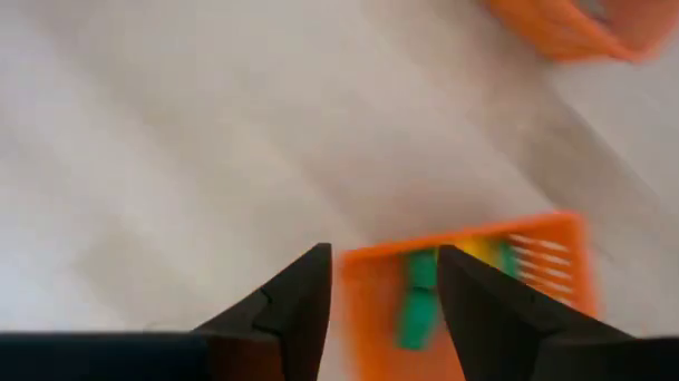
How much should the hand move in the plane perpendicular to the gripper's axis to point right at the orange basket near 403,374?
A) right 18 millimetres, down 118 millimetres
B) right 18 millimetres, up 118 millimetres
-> A
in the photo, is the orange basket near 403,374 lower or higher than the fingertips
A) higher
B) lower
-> B
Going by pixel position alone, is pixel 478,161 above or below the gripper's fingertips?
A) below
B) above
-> B
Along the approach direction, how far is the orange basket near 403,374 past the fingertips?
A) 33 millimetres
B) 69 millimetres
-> B
